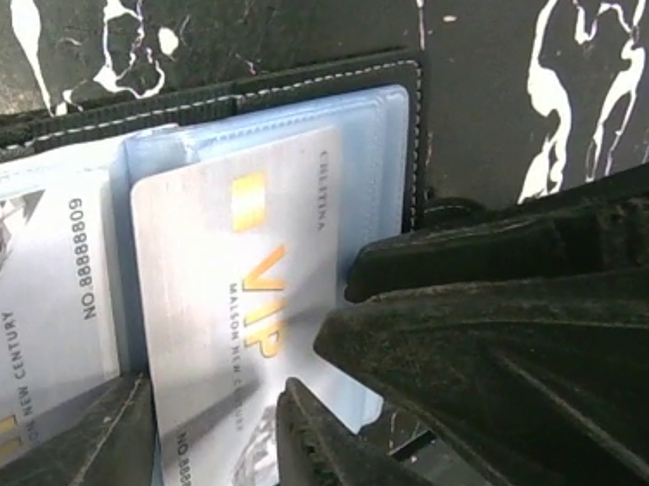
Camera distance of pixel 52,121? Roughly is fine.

In camera coordinates, pixel 52,121 has a depth of 11 cm.

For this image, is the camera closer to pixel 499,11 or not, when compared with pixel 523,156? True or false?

true

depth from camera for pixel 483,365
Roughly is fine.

Pixel 483,365 lies at roughly 13 cm from the camera.

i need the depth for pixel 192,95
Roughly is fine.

Pixel 192,95 sits 13 cm from the camera.

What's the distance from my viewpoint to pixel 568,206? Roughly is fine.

The photo places pixel 568,206 at a depth of 15 cm.

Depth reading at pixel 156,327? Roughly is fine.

Judging by eye, pixel 156,327 is 13 cm from the camera.

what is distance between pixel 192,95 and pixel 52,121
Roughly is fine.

Pixel 52,121 lies at a distance from pixel 192,95 of about 3 cm.

